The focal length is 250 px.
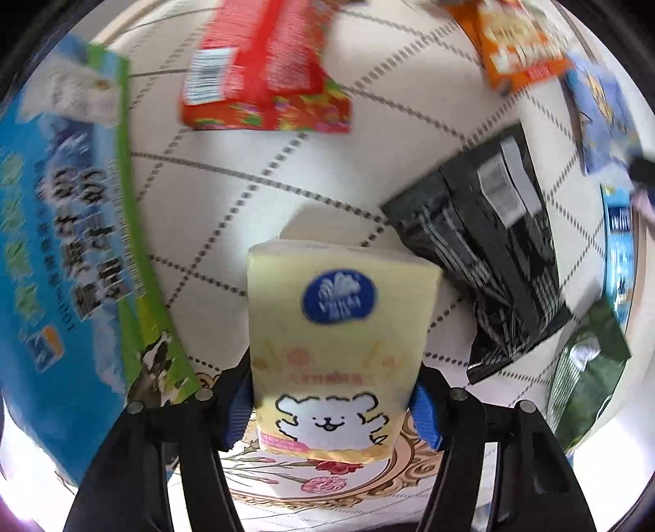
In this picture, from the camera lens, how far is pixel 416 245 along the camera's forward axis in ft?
0.283

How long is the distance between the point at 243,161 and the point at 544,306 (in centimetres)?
14.1

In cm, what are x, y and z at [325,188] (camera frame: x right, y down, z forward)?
(-0.1, -3.2, 8.3)

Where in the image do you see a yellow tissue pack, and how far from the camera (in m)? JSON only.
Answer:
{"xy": [336, 327], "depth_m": 0.075}

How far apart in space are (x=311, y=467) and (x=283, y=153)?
170 millimetres

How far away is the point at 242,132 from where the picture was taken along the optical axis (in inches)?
3.08

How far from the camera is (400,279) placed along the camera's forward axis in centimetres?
7.1

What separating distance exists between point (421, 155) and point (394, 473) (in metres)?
0.178

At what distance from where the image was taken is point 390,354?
7.7cm

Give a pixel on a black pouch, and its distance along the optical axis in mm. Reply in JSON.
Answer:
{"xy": [487, 270], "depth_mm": 84}

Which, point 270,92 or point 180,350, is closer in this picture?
point 270,92

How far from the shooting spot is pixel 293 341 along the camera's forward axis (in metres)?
0.076

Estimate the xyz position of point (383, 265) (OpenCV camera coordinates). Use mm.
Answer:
(15, -4, 71)

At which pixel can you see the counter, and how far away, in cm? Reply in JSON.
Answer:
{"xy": [229, 197], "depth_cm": 8.6}

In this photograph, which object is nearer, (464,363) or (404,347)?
(404,347)

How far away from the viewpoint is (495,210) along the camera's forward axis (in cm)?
7.9

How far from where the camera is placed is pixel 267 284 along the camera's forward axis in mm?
72

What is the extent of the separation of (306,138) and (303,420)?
104 mm

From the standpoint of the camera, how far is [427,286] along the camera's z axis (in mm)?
72

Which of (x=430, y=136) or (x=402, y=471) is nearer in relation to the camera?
(x=430, y=136)
